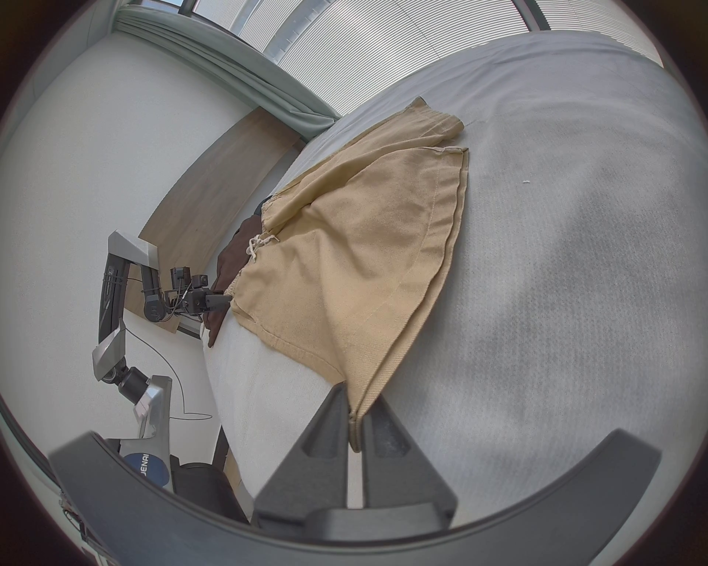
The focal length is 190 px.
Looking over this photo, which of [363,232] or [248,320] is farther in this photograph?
[248,320]

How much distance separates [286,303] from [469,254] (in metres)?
0.178

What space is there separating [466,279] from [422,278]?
0.084 ft

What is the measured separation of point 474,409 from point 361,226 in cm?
14.2

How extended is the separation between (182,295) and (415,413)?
0.536 metres

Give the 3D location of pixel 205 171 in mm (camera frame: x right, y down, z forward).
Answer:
(-817, -619, 800)

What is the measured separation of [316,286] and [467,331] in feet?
0.424

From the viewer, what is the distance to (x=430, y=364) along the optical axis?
0.091m

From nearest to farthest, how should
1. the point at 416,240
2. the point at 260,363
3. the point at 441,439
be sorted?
the point at 441,439
the point at 416,240
the point at 260,363

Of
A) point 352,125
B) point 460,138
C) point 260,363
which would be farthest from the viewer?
point 352,125

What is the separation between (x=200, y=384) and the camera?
0.778 meters

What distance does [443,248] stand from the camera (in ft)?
0.346

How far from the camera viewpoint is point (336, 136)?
0.600 meters

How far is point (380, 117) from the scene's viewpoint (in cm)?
38.6

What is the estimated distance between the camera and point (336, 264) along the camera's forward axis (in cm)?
15.5

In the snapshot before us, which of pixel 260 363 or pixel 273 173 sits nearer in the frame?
pixel 260 363

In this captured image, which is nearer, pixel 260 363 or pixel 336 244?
pixel 336 244

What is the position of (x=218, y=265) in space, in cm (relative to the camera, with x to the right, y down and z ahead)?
(-45.3, -6.3, 56.3)

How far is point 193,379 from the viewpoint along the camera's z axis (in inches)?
29.79

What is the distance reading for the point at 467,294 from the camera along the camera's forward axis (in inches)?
3.70

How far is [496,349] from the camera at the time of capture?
0.236ft

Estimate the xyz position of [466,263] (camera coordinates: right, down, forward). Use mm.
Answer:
(66, -12, 101)

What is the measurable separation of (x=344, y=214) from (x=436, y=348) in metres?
0.140
